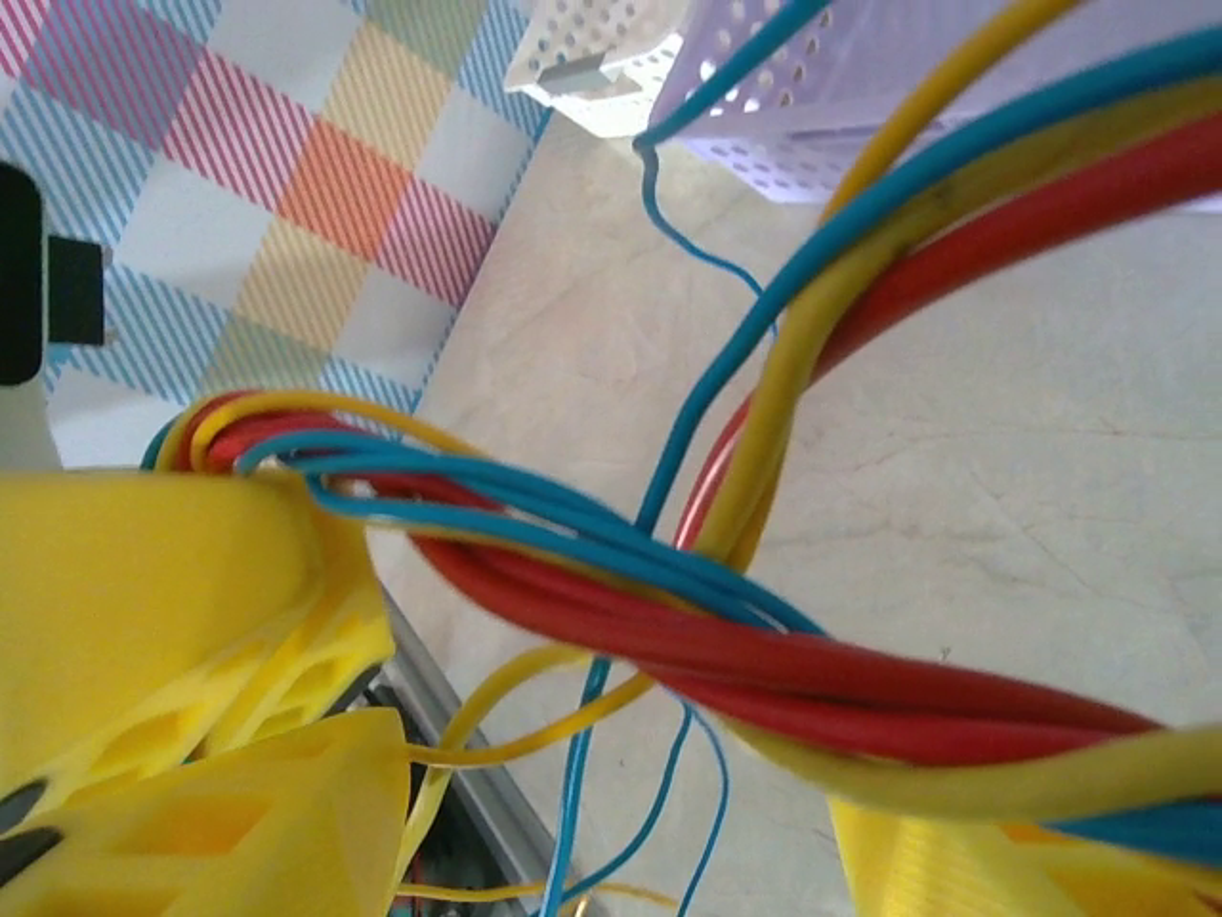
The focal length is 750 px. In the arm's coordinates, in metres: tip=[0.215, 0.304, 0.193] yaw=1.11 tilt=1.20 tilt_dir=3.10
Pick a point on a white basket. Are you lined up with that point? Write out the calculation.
White basket: at (592, 58)
Where the gripper would land if it went straight down: (1114, 837)
Gap right in the picture ~ -0.102 m
Gap up in the picture ~ 0.395 m
Picture right, in the arm's axes = (cos(yaw), sin(yaw)) = (cos(1.11), sin(1.11)) = (0.445, 0.896)
Picture up, in the arm's axes = (-sin(yaw), cos(yaw)) = (-0.896, 0.445)
Move = gap right * picture right + gap up * picture up = -0.102 * (0.445, 0.896) + 0.395 * (-0.896, 0.445) = (-0.399, 0.084) m
Goal = tip + move = (0.215, 0.304) + (-0.399, 0.084) = (-0.184, 0.388) m
Distance to move = sqrt((-0.399)**2 + 0.084**2) = 0.408 m
Lined up (within 0.02 m)? 0.408 >= 0.02, so no
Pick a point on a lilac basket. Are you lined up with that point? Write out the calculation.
Lilac basket: at (795, 123)
Where the gripper would land if it went straight down: (1114, 837)
Gap right in the picture ~ 0.000 m
Gap up in the picture ~ 0.225 m
Picture right, in the arm's axes = (cos(yaw), sin(yaw)) = (cos(1.11), sin(1.11)) = (0.445, 0.896)
Picture up, in the arm's axes = (-sin(yaw), cos(yaw)) = (-0.896, 0.445)
Move = gap right * picture right + gap up * picture up = 0.000 * (0.445, 0.896) + 0.225 * (-0.896, 0.445) = (-0.202, 0.100) m
Goal = tip + move = (0.215, 0.304) + (-0.202, 0.100) = (0.013, 0.404) m
Distance to move = sqrt((-0.202)**2 + 0.100**2) = 0.225 m
Lined up (within 0.02 m)? 0.225 >= 0.02, so no
